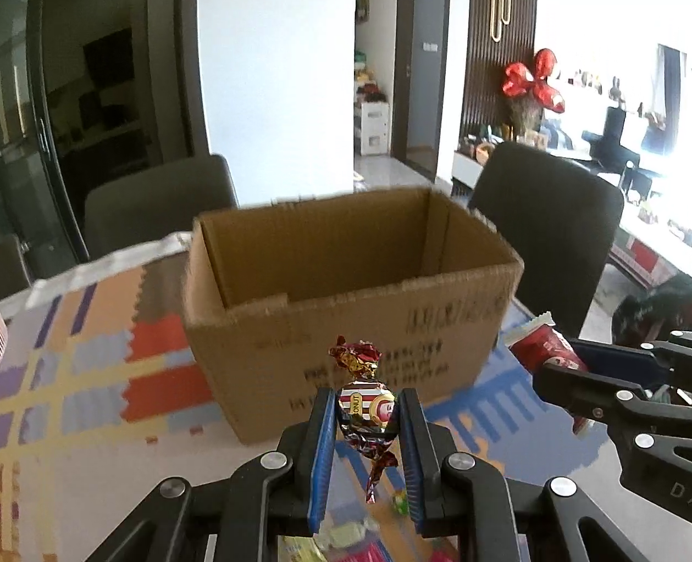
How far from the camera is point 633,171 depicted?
238.9 centimetres

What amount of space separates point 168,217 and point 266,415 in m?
0.576

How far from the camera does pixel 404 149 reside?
3.420 metres

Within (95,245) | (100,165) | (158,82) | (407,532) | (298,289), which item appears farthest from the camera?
(100,165)

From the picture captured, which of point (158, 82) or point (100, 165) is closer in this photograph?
point (158, 82)

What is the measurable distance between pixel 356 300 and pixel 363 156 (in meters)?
3.554

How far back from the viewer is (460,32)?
184.8 centimetres

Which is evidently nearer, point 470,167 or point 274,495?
point 274,495

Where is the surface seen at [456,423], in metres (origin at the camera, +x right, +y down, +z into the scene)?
(0.098, 0.126, 0.270)

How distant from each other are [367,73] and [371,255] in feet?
12.531

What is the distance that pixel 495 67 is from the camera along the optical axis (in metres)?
1.956

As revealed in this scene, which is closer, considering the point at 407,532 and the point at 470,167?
the point at 407,532

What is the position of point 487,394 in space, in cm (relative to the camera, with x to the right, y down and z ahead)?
(13.7, 10.8, 29.3)

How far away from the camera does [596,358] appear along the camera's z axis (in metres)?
0.125

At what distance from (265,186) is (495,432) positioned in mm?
1285

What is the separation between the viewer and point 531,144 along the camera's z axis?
2.180 metres

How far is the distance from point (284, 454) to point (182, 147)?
1.485 meters

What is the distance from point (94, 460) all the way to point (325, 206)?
33.8 cm

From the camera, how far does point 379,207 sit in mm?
315

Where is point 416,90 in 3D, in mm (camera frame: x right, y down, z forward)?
(679, -1959, 3010)

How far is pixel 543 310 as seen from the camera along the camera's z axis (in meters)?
0.669

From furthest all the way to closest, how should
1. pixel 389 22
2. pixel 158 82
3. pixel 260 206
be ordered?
pixel 389 22 → pixel 158 82 → pixel 260 206

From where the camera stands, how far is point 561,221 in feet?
1.984
